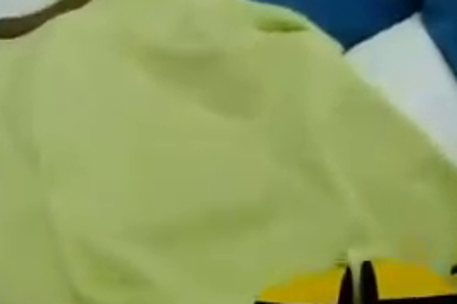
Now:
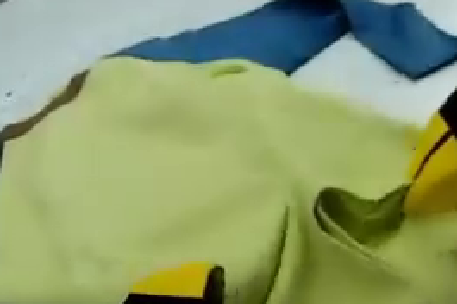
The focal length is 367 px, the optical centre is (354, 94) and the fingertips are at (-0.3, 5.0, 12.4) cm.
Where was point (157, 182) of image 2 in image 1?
[172, 159]
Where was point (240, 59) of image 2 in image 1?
[295, 12]
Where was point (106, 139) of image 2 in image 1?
[119, 75]
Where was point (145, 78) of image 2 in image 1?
[178, 3]
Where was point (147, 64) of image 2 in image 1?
out of view
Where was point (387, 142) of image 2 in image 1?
[442, 185]
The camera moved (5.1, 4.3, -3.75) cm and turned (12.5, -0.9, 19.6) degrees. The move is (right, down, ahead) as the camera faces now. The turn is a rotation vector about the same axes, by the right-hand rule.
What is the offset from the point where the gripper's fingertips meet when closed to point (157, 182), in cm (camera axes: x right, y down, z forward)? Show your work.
Same point in image 1: (172, 159)
Lens distortion: noticeable, but triangulation still works here
With the camera's turn undone = (172, 159) rotated by (-12.5, 0.9, -19.6) degrees = (213, 307)
Shift in y = 307 − 182 = 125 px
Pixels from centre = 307 − 94 = 213 px
Depth = (focal length × move down − pixels from centre × move ahead) ÷ shift = (367 × 4.3 − 213 × (-3.75)) ÷ 125 = (1578.1 − (-798.75)) ÷ 125 = 2376.85 ÷ 125 = 19.0 cm
Right of the camera ≈ -11.6 cm
Down from the camera ≈ 5.2 cm
Offset = (right, down, depth) − fingertips = (-11.6, 5.2, 19.0) − (-0.3, 5.0, 12.4) = (-11.3, 0.2, 6.6) cm
Between the fingers? no
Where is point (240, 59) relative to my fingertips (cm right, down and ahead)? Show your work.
Same point in image 1: (295, 12)
Lens distortion: small
With the camera's turn undone = (295, 12) rotated by (-12.5, 0.9, -19.6) degrees = (292, 115)
Shift in y = 115 − 59 = 56 px
Pixels from centre = 115 − 94 = 21 px
Depth = (focal length × move down − pixels from centre × move ahead) ÷ shift = (367 × 4.3 − 21 × (-3.75)) ÷ 56 = (1578.1 − (-78.75)) ÷ 56 = 1656.85 ÷ 56 = 29.6 cm
Right of the camera ≈ -9.5 cm
Down from the camera ≈ -2.9 cm
Offset = (right, down, depth) − fingertips = (-9.5, -2.9, 29.6) − (-0.3, 5.0, 12.4) = (-9.2, -7.9, 17.2) cm
Between the fingers? no
